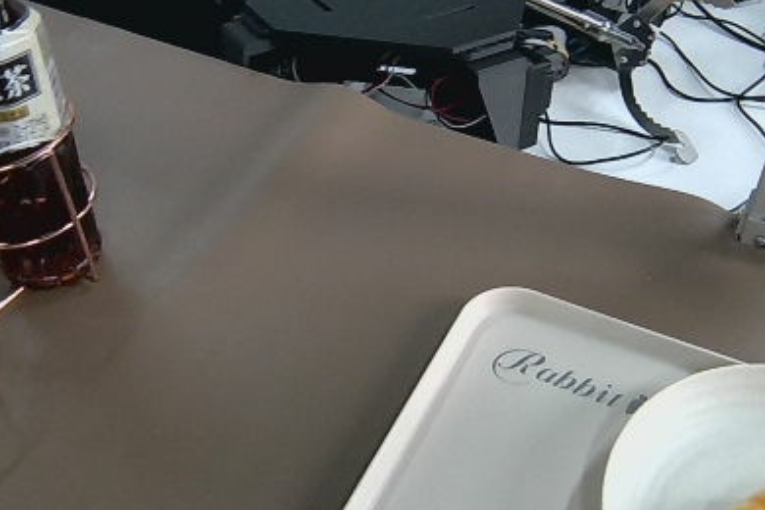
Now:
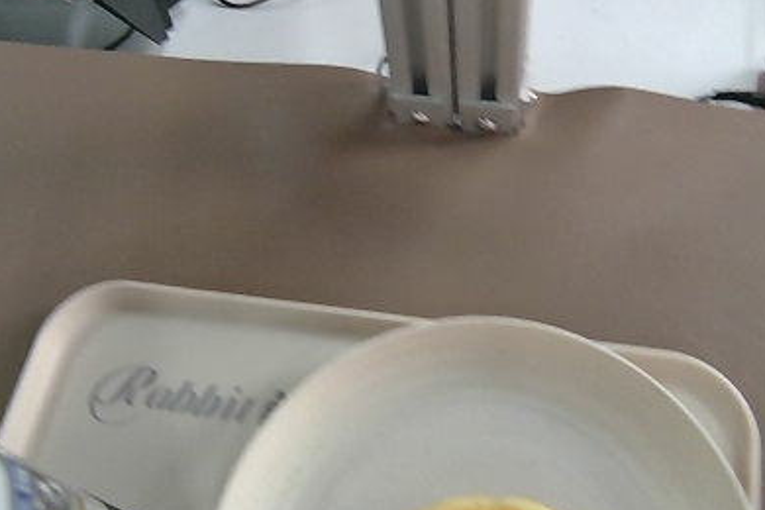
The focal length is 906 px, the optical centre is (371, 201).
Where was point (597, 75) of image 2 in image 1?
out of view
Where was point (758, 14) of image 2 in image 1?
out of view
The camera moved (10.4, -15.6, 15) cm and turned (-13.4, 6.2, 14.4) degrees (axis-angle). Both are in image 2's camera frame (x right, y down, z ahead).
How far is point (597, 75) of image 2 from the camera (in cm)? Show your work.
Same point in image 1: out of view, so can't triangulate
Estimated depth: about 61.6 cm
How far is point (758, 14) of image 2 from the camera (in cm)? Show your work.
Same point in image 1: out of view, so can't triangulate
Estimated depth: about 62.8 cm
